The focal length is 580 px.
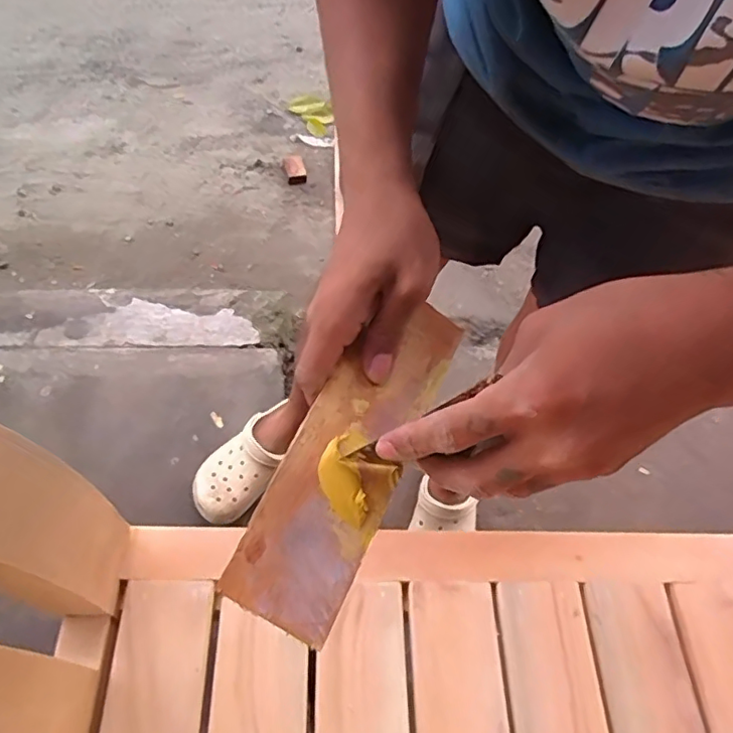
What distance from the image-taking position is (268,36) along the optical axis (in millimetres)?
2117

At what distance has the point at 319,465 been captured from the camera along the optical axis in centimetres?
29.5

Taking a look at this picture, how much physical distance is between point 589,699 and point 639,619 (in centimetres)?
8.9

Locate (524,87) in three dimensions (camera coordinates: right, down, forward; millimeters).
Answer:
(111, -198, 415)

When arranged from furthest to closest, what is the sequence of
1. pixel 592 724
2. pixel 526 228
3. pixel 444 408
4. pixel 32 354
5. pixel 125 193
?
pixel 125 193 > pixel 32 354 > pixel 526 228 > pixel 592 724 > pixel 444 408

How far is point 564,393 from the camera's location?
0.219 m

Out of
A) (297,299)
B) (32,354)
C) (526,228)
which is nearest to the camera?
(526,228)

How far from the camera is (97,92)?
6.058 ft

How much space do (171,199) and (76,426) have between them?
83.0 cm

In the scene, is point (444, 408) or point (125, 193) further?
point (125, 193)

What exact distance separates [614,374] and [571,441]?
30 mm

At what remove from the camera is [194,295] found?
1.205 metres

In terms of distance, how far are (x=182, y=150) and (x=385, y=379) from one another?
163.5cm

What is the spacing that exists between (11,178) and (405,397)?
1675 millimetres

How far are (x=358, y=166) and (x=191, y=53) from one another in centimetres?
203.1

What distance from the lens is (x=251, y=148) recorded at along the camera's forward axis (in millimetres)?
1740

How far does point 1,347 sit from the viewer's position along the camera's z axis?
109.0 centimetres

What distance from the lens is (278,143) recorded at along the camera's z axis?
176.6cm

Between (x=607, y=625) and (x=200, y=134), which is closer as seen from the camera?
(x=607, y=625)

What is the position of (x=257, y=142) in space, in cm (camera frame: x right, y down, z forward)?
(-33.3, -67.9, 176.1)

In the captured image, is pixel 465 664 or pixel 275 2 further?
pixel 275 2

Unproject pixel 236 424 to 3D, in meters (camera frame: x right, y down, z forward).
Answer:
(-0.239, 0.106, 1.050)

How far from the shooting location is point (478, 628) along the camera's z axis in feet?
1.670
